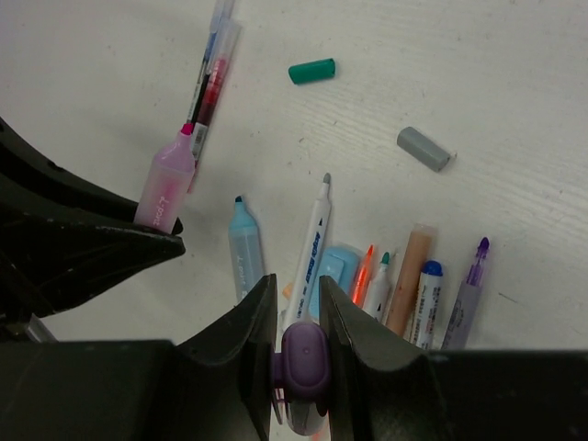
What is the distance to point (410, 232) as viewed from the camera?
21.5 centimetres

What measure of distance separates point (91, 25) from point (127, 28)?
6.5 centimetres

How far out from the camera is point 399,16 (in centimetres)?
22.0

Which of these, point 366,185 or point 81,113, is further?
point 81,113

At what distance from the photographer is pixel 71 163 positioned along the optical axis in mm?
397

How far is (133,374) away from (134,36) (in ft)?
1.293

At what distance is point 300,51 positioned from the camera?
25.3 cm

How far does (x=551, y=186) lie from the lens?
0.592 ft

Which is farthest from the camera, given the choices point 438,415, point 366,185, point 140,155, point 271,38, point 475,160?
point 140,155

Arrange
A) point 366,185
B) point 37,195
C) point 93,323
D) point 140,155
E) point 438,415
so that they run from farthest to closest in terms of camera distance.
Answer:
point 93,323
point 140,155
point 366,185
point 37,195
point 438,415

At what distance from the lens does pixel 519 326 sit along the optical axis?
18.6cm

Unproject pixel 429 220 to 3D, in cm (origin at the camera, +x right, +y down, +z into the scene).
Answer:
(7.4, -0.4, 20.9)

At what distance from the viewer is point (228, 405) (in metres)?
0.064

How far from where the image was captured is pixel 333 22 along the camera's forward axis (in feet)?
0.791

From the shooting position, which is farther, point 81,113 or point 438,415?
point 81,113

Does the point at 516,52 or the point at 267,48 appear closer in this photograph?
the point at 516,52

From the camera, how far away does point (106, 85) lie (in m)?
0.367

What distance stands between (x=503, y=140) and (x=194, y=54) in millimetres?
250

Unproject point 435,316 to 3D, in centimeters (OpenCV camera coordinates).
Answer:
(7.6, 5.1, 20.3)

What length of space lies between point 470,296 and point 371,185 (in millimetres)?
86

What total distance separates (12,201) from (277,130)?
6.38 inches

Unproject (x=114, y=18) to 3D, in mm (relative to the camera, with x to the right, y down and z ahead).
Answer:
(-189, -210, 361)

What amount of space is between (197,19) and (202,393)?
0.329m
